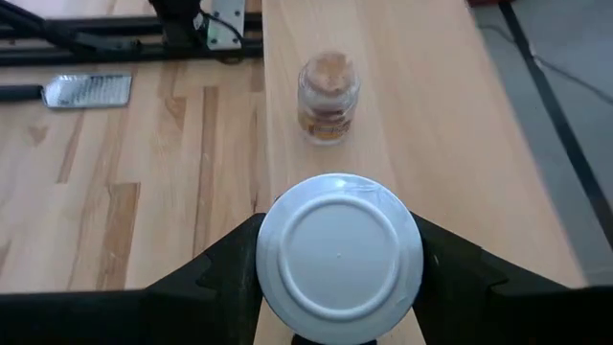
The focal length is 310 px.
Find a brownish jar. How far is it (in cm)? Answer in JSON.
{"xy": [329, 96], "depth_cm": 18.7}
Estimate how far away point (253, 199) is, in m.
0.371
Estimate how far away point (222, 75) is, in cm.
44.7
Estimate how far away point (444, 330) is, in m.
0.075
